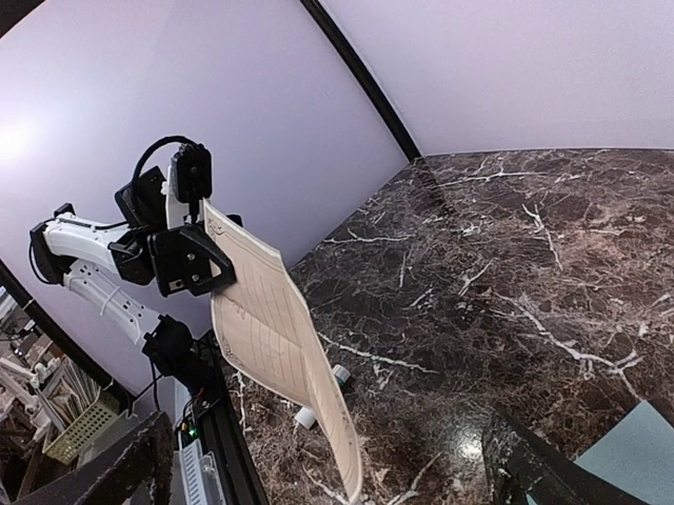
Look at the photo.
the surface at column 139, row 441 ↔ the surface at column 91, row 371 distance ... 0.873 m
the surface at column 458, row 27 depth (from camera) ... 0.561 m
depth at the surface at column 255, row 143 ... 0.819 m
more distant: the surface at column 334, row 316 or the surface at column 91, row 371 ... the surface at column 91, row 371
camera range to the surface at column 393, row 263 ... 0.599 m
